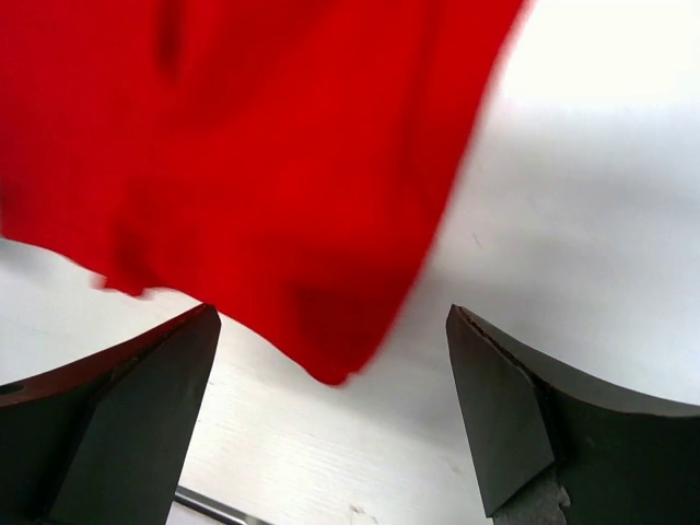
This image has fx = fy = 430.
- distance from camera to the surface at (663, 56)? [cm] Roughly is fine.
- 13 centimeters
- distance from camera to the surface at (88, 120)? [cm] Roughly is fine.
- 20 centimeters
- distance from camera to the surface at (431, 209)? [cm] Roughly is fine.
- 16 centimeters
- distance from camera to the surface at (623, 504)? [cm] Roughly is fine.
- 6 centimeters
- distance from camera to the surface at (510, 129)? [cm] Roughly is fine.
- 15 centimeters
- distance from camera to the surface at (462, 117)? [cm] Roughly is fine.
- 15 centimeters
